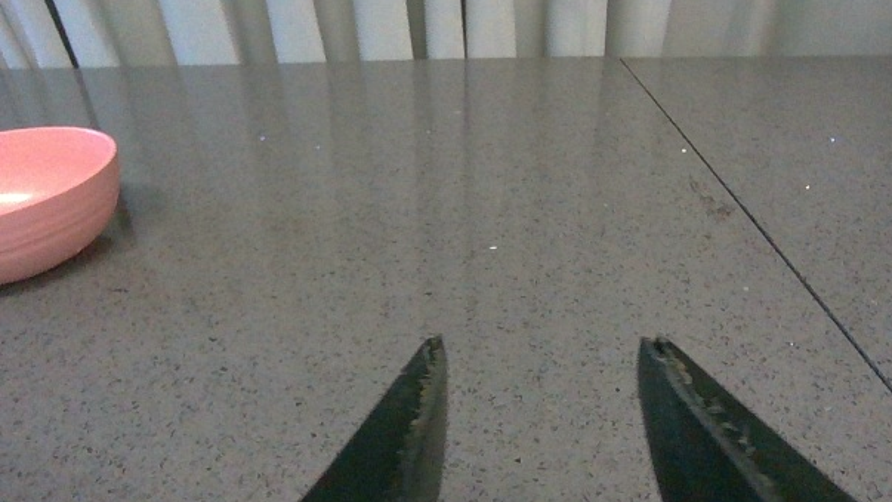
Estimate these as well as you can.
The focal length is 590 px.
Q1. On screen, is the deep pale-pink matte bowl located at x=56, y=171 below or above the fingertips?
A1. above

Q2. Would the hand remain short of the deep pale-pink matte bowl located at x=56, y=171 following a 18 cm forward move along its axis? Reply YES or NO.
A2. YES

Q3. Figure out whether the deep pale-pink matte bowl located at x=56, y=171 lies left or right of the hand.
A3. left

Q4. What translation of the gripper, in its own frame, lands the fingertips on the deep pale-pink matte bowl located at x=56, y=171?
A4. 29.3 cm to the left, 10.1 cm down and 28.3 cm forward

